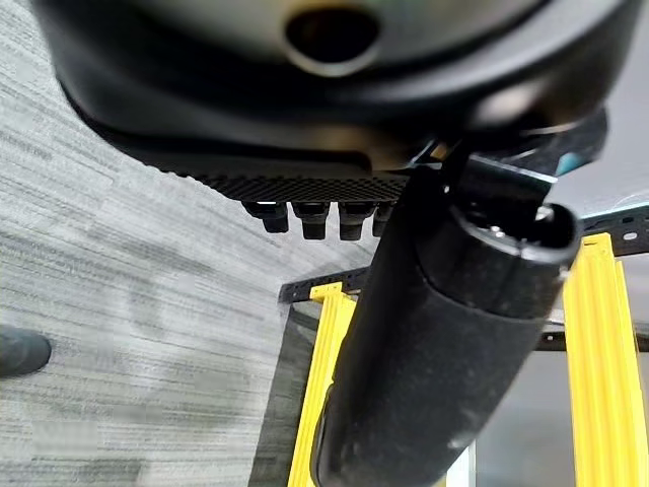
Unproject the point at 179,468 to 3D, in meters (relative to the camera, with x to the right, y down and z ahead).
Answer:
(-0.282, 0.377, 0.542)

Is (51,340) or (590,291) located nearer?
(590,291)

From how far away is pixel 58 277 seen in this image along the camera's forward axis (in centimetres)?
46.9

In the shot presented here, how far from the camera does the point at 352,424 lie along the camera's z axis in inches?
2.75

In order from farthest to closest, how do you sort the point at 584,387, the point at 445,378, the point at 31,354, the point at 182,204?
the point at 182,204 → the point at 31,354 → the point at 584,387 → the point at 445,378

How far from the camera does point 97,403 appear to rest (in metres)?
0.482

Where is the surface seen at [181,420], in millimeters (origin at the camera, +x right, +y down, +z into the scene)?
(-285, 298, 553)

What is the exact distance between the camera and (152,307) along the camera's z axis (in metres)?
0.543

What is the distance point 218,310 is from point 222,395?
0.537 feet

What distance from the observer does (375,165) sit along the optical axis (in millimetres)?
64

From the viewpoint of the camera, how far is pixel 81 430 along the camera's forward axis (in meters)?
0.464

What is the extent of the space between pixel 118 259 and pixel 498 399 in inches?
24.14

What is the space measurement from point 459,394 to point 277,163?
6.0cm

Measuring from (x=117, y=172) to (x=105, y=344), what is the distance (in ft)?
0.955

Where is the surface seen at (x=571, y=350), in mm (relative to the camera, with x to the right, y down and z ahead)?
(229, 94, 302)

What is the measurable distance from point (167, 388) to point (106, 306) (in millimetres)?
175

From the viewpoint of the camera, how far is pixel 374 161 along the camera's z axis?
2.46 inches

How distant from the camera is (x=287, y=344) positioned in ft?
2.325

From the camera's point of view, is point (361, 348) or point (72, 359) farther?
point (72, 359)

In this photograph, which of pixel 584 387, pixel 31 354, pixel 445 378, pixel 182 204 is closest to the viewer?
pixel 445 378

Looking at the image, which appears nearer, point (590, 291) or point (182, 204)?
point (590, 291)

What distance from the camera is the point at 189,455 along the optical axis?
554 millimetres

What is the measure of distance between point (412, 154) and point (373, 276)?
0.086 feet
